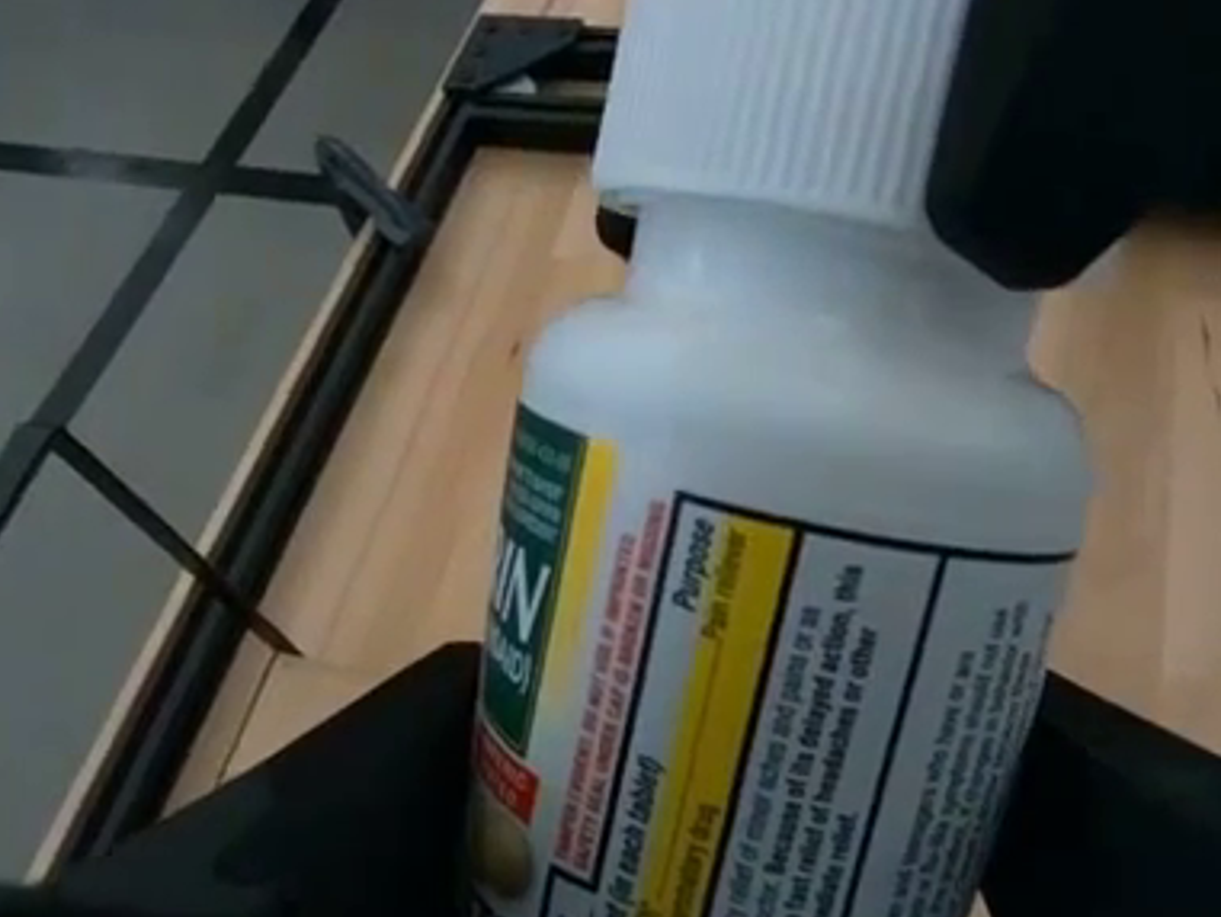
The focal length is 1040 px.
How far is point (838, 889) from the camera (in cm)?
7.9
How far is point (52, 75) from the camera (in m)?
2.16
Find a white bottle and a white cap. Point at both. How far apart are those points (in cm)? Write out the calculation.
White bottle: pixel (799, 482), depth ≈ 7.2 cm
White cap: pixel (793, 27), depth ≈ 7.1 cm
Difference in the image plane ≈ 3.1 cm
Depth difference = 7.2 − 7.1 = 0.1 cm
Total distance = √(difference in the image plane² + depth difference²) = √(3.1² + 0.1²) = 3.1 cm
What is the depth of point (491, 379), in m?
0.46
